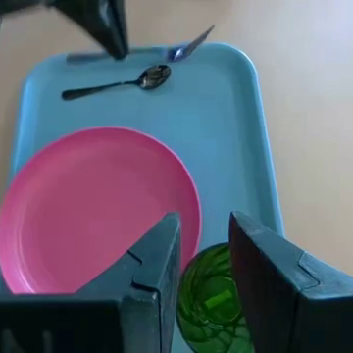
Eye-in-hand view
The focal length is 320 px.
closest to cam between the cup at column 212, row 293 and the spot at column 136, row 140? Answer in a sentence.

Between the cup at column 212, row 293 and the spot at column 136, row 140, the one more in the foreground is the cup at column 212, row 293.

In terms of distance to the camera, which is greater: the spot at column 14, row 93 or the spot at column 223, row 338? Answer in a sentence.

Of the pair the spot at column 14, row 93 and the spot at column 223, row 338, the one farther out is the spot at column 14, row 93.

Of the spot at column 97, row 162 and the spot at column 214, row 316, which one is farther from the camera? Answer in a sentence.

Comparing the spot at column 214, row 316 with the spot at column 97, row 162, the object at greater depth is the spot at column 97, row 162.

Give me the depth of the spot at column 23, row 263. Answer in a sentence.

Measured from the camera, the spot at column 23, row 263 is 38.8 centimeters away.

